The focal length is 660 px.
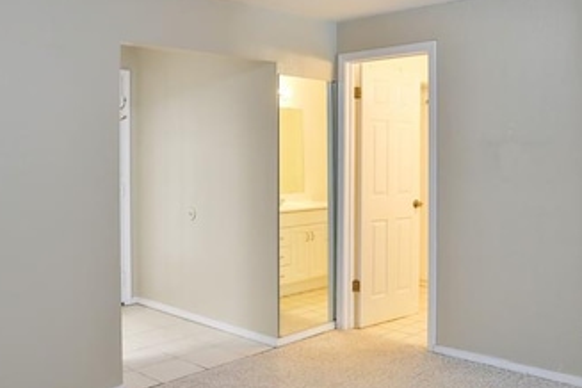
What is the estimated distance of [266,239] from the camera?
4.52 metres

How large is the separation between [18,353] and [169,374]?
1.01m

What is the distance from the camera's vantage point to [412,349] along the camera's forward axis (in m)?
4.35

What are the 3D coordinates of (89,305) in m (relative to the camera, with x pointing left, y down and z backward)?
(1.05, 0.58, -3.43)

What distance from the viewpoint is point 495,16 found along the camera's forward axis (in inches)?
155

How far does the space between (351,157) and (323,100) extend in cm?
55

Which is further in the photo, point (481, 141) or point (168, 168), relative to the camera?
point (168, 168)

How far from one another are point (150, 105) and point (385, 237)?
86.6 inches

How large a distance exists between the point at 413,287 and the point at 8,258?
10.8 feet

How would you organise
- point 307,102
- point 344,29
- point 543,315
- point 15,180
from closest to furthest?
point 15,180 < point 543,315 < point 344,29 < point 307,102

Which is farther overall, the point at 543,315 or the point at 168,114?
the point at 168,114

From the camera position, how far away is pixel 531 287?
383 cm

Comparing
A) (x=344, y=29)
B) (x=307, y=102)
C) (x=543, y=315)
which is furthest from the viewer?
(x=307, y=102)

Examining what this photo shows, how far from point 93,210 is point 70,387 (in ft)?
2.98

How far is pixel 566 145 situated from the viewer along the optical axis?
12.0ft

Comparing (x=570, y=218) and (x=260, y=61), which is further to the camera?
(x=260, y=61)

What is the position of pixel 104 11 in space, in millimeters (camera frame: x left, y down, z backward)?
(956, -931, -3444)

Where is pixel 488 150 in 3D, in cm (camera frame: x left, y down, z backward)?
(-121, -26, -401)

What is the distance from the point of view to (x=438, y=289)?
426cm

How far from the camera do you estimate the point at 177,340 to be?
15.2 ft

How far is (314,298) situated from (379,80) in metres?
2.09

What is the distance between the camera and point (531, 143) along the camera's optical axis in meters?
3.82

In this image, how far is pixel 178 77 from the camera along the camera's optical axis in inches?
204
